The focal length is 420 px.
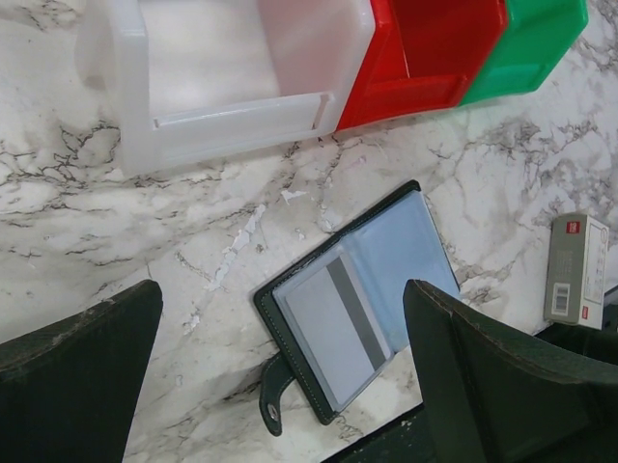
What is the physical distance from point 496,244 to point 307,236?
0.213m

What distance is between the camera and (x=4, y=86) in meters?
0.181

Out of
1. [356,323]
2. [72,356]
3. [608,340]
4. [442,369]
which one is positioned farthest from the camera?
[608,340]

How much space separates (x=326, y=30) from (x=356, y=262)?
5.60 inches

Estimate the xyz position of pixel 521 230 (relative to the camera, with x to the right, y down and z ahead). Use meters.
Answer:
(0.211, -0.001, 0.415)

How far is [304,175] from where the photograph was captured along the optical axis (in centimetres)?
27.0

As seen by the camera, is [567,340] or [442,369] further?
[567,340]

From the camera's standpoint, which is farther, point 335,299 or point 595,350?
point 595,350

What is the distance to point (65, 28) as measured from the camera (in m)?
0.195

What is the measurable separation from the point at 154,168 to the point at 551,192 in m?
0.422

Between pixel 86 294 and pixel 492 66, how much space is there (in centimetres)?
29.9

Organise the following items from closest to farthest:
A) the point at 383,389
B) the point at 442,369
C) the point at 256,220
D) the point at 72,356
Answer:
1. the point at 72,356
2. the point at 442,369
3. the point at 256,220
4. the point at 383,389

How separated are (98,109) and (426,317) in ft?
0.590

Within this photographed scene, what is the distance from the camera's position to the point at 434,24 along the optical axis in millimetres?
300

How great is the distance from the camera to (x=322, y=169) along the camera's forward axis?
27.8 cm

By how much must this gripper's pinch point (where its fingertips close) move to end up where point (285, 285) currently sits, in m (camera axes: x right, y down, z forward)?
(-0.005, 0.012, 0.102)

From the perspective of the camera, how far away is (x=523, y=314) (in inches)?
16.26

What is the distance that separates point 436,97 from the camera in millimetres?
294

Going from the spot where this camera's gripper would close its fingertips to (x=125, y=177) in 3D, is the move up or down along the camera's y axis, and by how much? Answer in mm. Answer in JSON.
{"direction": "up", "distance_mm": 47}

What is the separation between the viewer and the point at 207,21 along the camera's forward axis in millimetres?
233

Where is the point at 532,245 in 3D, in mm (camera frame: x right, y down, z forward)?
(227, 14, 426)

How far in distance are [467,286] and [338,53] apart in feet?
0.785

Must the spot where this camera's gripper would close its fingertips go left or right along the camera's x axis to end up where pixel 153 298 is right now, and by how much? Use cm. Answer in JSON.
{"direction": "left", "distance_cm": 4.3}

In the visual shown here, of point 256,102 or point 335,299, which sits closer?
point 256,102

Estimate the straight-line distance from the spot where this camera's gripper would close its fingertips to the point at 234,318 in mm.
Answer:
101

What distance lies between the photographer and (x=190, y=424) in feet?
0.732

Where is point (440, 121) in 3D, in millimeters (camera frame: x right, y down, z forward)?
(109, -92, 349)
